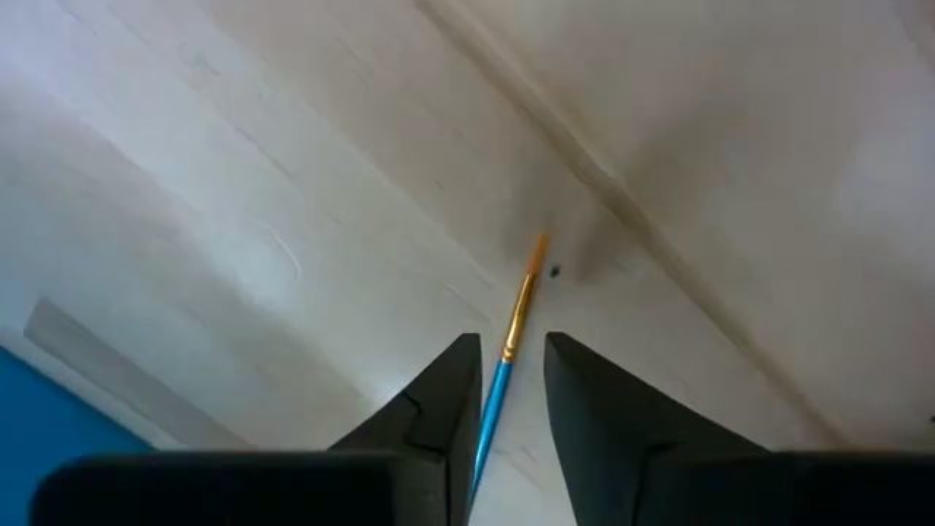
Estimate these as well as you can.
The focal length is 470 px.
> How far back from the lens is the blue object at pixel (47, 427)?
approximately 0.154 metres
